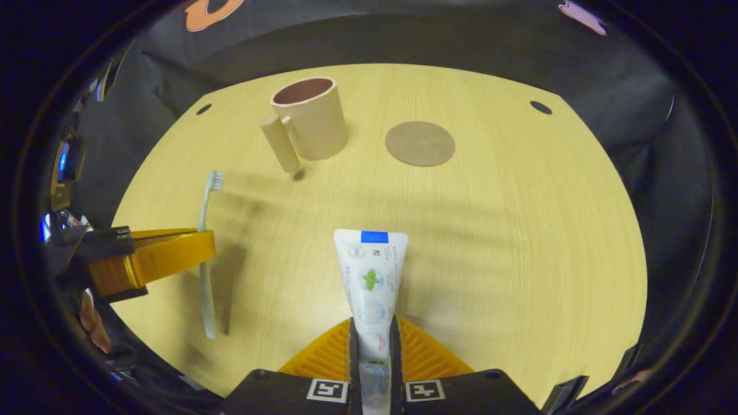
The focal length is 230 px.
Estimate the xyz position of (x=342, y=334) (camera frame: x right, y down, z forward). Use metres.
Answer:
(-0.017, 0.085, 0.114)

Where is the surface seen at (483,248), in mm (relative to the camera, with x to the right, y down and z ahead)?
(103, 40, 182)

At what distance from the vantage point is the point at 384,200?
8.58 inches

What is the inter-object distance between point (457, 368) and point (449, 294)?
0.312ft

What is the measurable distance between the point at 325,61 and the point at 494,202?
1.716 feet

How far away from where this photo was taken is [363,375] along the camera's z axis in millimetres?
99

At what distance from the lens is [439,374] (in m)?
0.069

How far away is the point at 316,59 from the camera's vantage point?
1.432 feet

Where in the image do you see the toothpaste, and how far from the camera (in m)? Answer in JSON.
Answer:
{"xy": [370, 276], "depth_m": 0.129}

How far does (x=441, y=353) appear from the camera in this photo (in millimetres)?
87

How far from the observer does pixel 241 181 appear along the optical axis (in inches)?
10.01

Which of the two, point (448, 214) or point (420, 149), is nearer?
point (448, 214)

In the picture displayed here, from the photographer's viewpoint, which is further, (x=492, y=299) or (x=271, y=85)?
(x=271, y=85)

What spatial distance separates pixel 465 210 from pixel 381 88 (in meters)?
0.280

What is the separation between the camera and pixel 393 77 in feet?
1.190

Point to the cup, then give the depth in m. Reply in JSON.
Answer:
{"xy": [310, 117], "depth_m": 0.211}

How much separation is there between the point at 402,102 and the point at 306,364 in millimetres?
358

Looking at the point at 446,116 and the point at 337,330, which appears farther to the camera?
the point at 446,116

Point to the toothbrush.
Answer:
[207,303]

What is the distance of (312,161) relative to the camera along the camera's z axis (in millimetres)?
256
